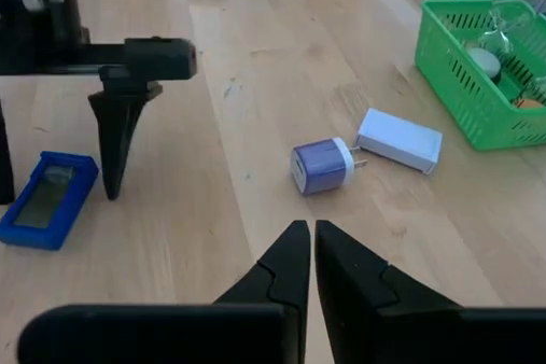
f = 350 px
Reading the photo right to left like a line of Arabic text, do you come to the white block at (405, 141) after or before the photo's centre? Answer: Before.
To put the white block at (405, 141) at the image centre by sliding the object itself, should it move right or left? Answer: Left.
